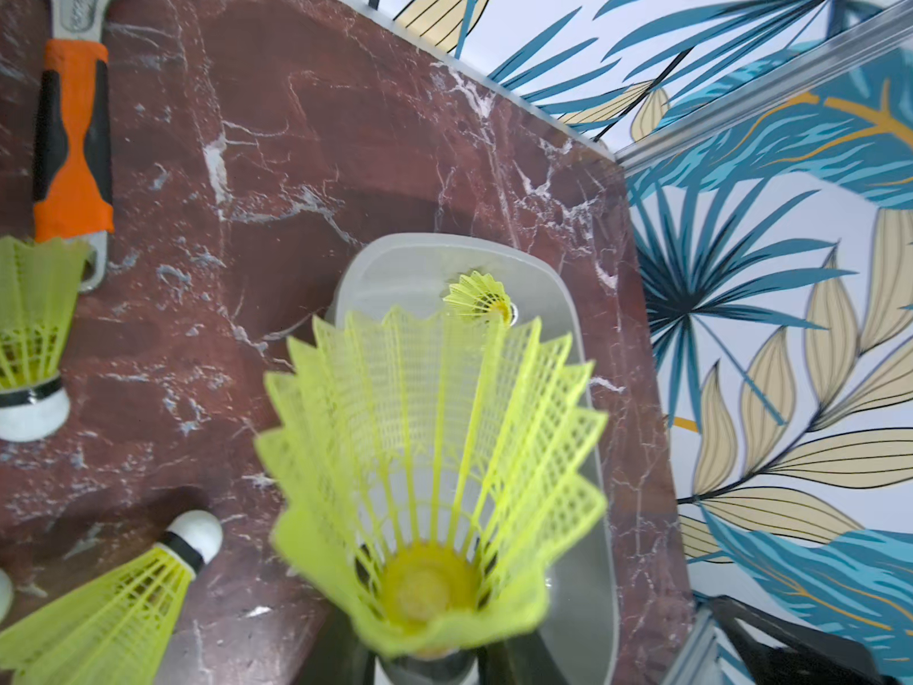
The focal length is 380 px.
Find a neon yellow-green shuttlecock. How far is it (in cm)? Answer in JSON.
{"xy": [477, 295], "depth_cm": 34.2}
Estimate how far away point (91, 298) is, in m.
0.190
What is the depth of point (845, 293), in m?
0.509
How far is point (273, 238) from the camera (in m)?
0.253
